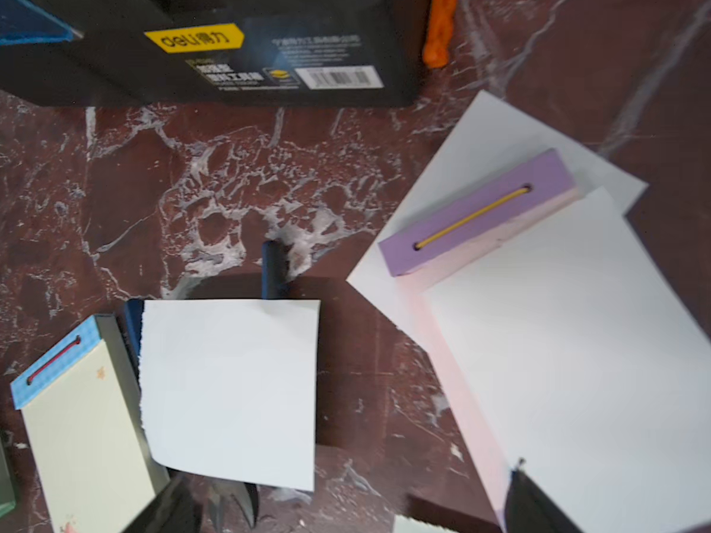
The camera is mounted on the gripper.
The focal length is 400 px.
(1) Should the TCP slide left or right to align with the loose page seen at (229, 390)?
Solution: Left
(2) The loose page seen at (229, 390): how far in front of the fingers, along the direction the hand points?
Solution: Roughly 112 mm
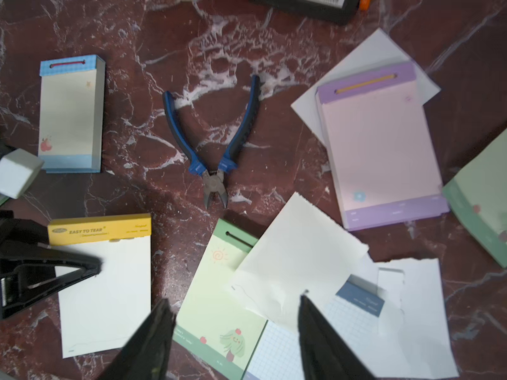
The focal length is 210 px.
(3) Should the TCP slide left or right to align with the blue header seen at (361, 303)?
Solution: Right
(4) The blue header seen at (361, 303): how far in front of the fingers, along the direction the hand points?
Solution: Roughly 80 mm
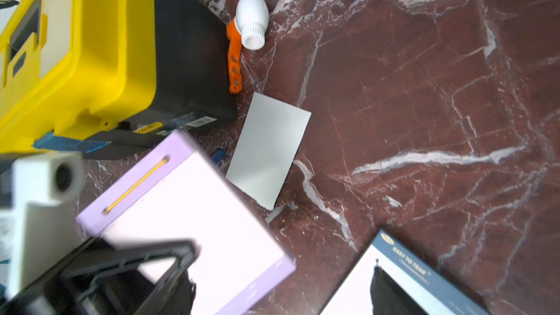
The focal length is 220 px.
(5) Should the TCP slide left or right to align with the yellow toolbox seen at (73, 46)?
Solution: Left
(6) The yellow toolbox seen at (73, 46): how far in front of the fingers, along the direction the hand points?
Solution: Roughly 120 mm
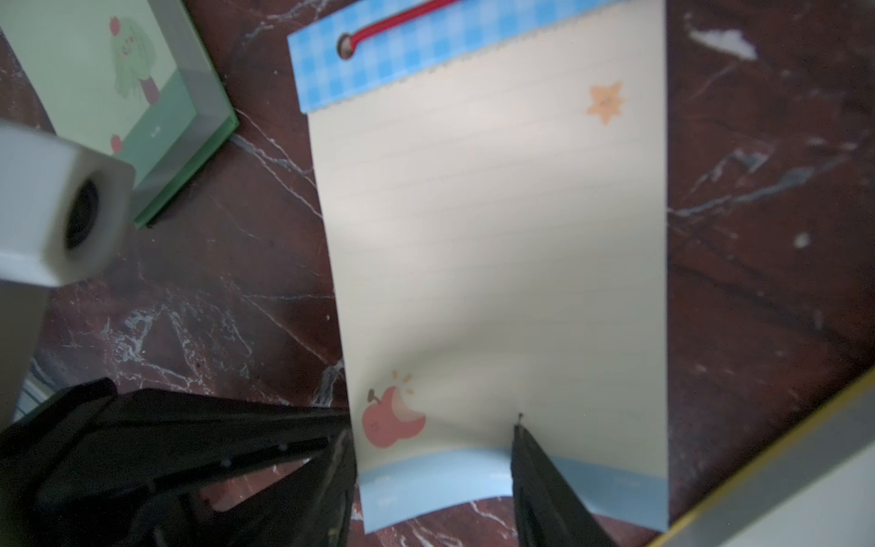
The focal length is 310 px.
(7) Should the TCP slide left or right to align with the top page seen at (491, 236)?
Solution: Right
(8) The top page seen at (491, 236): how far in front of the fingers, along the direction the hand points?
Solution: Roughly 22 mm
